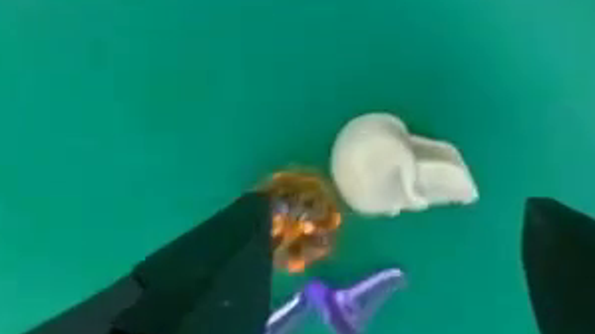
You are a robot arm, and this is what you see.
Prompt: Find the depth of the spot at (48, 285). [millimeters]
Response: 179

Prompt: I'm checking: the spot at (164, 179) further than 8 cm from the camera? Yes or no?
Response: Yes

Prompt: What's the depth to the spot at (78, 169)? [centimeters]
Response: 16.8

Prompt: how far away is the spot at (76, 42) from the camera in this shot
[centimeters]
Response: 15.8

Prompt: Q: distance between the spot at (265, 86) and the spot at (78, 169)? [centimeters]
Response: 5.2

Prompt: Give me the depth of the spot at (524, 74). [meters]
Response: 0.158

